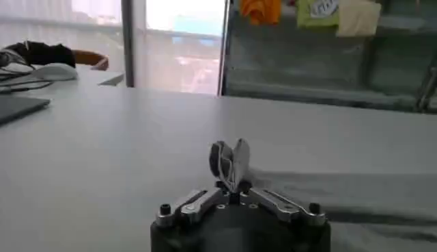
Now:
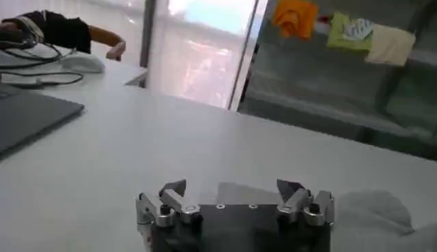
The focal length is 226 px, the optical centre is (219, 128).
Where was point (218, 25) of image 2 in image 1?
[195, 29]
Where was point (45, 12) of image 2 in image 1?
[27, 43]
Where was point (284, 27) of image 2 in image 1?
[252, 16]
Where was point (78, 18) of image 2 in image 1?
[60, 44]
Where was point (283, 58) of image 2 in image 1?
[261, 49]
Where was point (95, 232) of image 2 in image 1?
[42, 185]
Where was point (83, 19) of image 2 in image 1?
[66, 45]
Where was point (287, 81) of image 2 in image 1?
[270, 71]
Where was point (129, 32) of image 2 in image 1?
[111, 51]
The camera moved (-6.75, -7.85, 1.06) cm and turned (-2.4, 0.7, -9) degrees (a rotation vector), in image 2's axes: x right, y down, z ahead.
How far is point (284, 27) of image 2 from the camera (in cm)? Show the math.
In image 1: (252, 16)
Lens distortion: small
Without the rotation = (252, 16) rotated by (2.4, -0.7, 9) degrees = (268, 11)
Parallax in x = 268 − 284 = -16 px
Pixels from centre = 268 − 219 = 49 px
Depth = (focal length × move right − pixels from centre × move ahead) ÷ parallax = (226 × (-6.75) − 49 × 1.06) ÷ (-16) = (-1525.5 − 51.94) ÷ (-16) = -1577.44 ÷ (-16) = 98.6 cm
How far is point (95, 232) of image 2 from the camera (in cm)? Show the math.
In image 1: (42, 185)
Lens distortion: small
Without the rotation = (42, 185) rotated by (2.4, -0.7, 9) degrees = (33, 147)
Parallax in y = 147 − 232 = -85 px
Pixels from centre = 147 − 128 = 19 px
Depth = (focal length × move down − pixels from centre × move ahead) ÷ parallax = (226 × (-7.85) − 19 × 1.06) ÷ (-85) = (-1774.1 − 20.14) ÷ (-85) = -1794.24 ÷ (-85) = 21.1 cm
